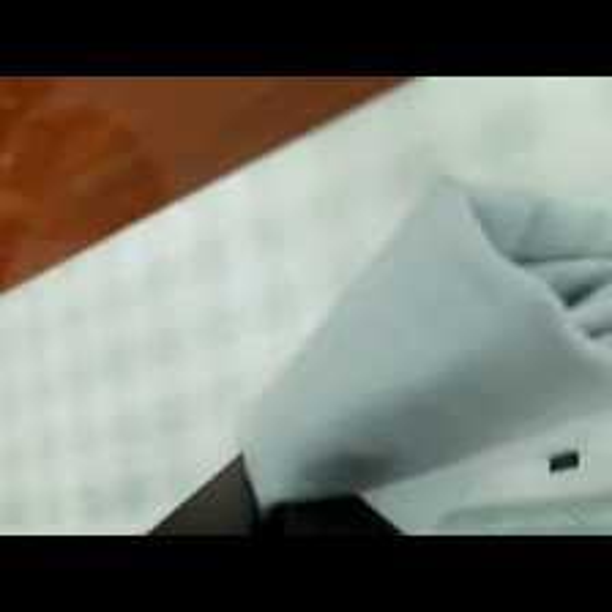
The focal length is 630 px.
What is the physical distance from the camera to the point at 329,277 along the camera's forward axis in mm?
600

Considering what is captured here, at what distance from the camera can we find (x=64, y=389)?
2.686ft

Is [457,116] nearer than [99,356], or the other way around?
[457,116]

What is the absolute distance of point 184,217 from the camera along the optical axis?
2.316ft

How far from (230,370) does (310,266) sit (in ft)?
0.463

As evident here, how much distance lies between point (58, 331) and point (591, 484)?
2.097 ft

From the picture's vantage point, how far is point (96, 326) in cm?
78.2

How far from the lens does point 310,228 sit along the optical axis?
0.614 metres

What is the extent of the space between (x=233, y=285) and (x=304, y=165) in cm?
14.4

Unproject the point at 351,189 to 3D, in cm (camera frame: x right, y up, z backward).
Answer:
(8.0, 14.1, -58.8)

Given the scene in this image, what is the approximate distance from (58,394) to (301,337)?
0.381 meters

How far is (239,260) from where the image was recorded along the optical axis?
66.5 centimetres

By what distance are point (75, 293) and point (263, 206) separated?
30.4 cm

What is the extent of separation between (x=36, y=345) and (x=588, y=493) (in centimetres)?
68.2

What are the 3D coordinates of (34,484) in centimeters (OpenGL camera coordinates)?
(-31.4, -19.7, -84.9)

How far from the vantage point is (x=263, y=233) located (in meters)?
0.647

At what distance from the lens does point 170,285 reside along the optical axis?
0.716 metres

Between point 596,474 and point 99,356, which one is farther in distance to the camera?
point 99,356

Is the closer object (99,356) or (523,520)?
(523,520)

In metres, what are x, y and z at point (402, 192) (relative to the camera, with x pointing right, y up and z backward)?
(0.122, 0.131, -0.557)

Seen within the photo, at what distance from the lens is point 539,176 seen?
1.598ft
